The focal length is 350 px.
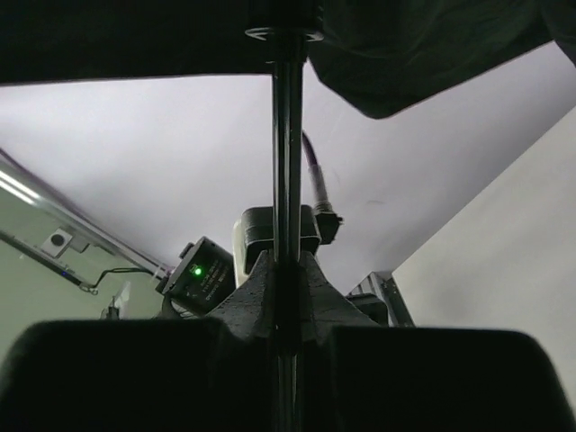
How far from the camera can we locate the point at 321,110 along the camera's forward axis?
658mm

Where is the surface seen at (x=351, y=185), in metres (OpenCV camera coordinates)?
(0.121, -0.066, 0.719)

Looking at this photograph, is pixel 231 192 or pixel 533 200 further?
pixel 231 192

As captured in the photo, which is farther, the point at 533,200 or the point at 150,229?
the point at 150,229

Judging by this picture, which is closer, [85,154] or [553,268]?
[553,268]

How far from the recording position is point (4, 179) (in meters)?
0.644

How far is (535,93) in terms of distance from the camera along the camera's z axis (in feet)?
2.074

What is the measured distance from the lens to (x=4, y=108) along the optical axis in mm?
643

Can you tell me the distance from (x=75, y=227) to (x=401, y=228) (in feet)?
2.187

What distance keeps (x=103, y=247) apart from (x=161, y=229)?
11.9 centimetres

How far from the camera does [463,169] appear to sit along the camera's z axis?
27.33 inches

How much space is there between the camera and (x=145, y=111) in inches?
25.44

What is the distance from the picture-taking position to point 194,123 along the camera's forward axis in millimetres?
658

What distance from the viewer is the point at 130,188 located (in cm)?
71.5

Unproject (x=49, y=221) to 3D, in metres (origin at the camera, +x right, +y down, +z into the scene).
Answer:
(-0.473, 0.007, 0.679)

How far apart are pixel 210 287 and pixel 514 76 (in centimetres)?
65.7

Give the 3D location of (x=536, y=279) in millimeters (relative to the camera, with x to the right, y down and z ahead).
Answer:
(321, 80, 457)

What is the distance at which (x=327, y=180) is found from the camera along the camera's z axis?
0.716 meters

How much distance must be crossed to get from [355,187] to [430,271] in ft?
0.713

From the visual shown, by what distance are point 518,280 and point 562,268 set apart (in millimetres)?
54

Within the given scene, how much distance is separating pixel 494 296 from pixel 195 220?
0.560 metres
